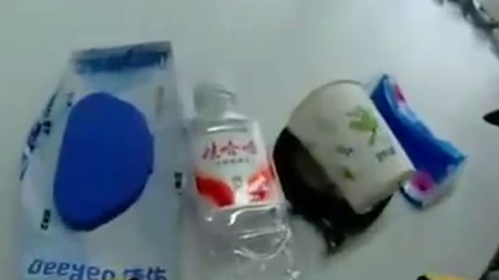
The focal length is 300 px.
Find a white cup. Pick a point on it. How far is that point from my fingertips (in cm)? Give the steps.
Where the fingertips would meet: at (263, 271), depth ≈ 12.4 cm
White cup: at (339, 124), depth ≈ 19.5 cm
Forward = object depth - fingertip depth = 19.5 - 12.4 = 7.1 cm
Right of the fingertips ≈ 4.9 cm
Down from the fingertips ≈ -7.1 cm
Distance = √(forward² + right² + down²) = √(7.1² + 4.9² + (-7.1)²) = 11.2 cm
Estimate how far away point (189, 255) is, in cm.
18.3
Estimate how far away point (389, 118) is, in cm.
28.3
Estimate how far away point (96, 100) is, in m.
0.211
